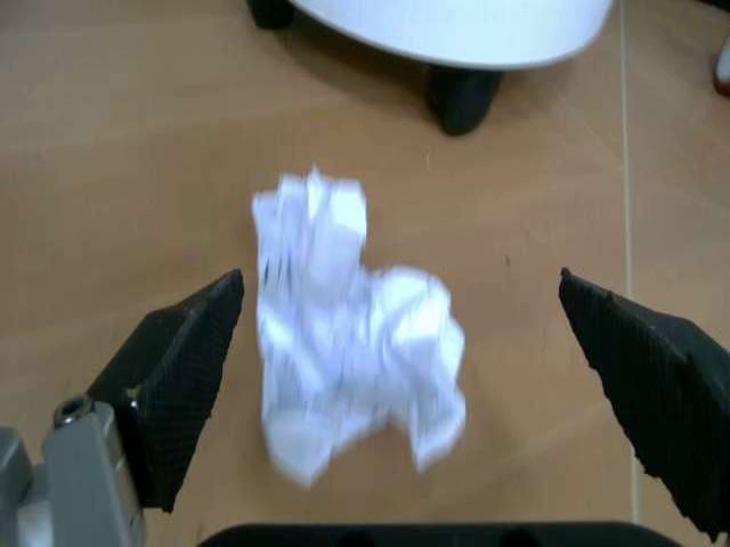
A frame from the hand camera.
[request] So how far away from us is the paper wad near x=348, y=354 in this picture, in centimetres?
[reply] The paper wad near x=348, y=354 sits about 20.1 cm away.
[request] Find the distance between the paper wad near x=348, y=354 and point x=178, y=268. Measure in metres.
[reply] I'd say 0.133 m.
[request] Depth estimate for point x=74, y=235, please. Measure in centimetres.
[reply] Around 25.5 cm.
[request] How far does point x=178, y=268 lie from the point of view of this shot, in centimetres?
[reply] Close to 25.1 cm.
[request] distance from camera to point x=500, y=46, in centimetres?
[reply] Point x=500, y=46 sits about 28.2 cm away.
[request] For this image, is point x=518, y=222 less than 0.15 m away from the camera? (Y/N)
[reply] N
